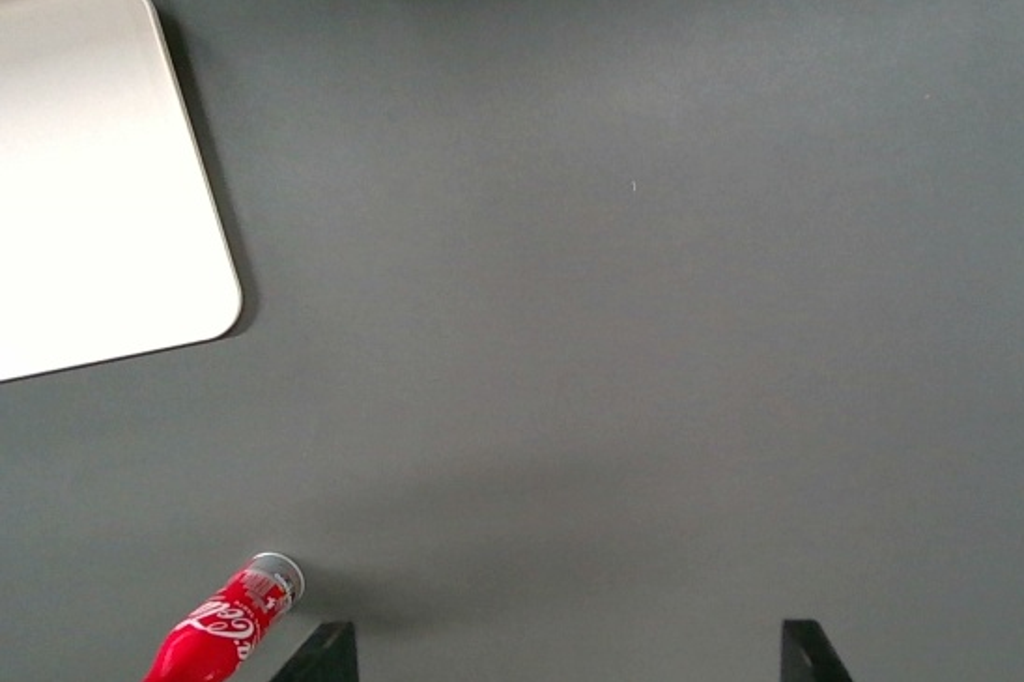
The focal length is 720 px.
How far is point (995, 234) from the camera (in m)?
0.538
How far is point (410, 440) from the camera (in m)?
0.578
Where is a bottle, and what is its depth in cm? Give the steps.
Pixel: (206, 645)
Edges: (177, 624), (228, 676)
Size in pixels = √((228 - 177)² + (676 - 624)²) = 73 px
Actual size ≈ 5.2 cm
Distance from the camera = focal length × actual size / size in pixels = 720 × 5.2 / 73 = 51.3 cm
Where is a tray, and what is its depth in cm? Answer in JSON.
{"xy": [94, 163], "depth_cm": 53.2}
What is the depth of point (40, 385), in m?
0.572
